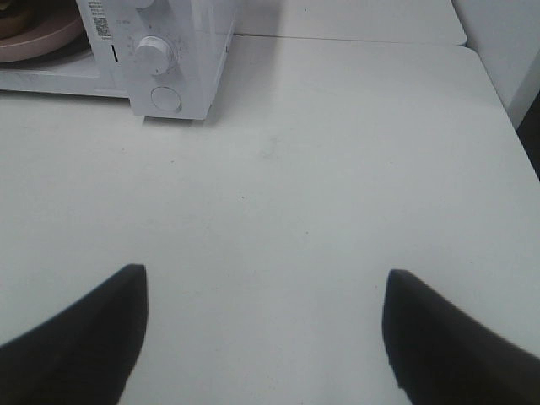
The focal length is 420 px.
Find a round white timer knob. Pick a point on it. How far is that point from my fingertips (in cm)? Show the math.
Where the fingertips would meet: pixel (270, 296), depth ~ 12.0 cm
Round white timer knob: pixel (154, 55), depth ~ 44.6 cm
Ahead = object depth - fingertip depth = 44.6 - 12.0 = 32.6 cm
Right of the fingertips ~ -12.2 cm
Down from the fingertips ~ -17.0 cm
Distance = sqrt(ahead**2 + right**2 + down**2) = sqrt(32.6**2 + (-12.2)**2 + (-17.0)**2) = 38.7 cm
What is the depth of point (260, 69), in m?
0.623
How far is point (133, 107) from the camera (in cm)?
52.0
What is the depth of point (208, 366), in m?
0.339
